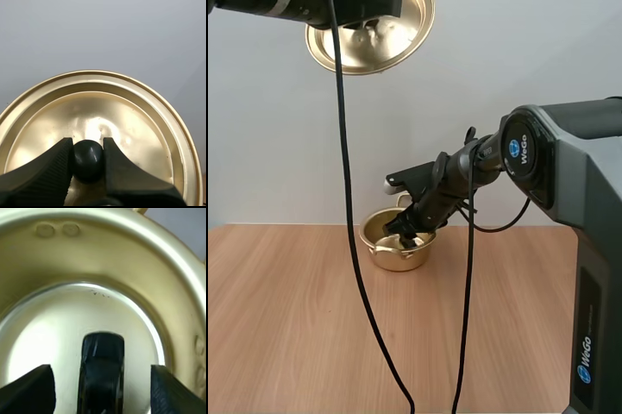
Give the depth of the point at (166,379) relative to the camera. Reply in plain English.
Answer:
The estimated depth of the point at (166,379) from the camera is 106 mm.
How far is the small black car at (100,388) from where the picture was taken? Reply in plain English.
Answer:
From where the picture was taken, the small black car at (100,388) is about 140 mm away.
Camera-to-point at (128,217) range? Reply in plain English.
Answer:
In camera coordinates, the point at (128,217) has a depth of 128 mm.
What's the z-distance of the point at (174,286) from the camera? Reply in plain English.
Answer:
The scene depth at the point at (174,286) is 127 mm.
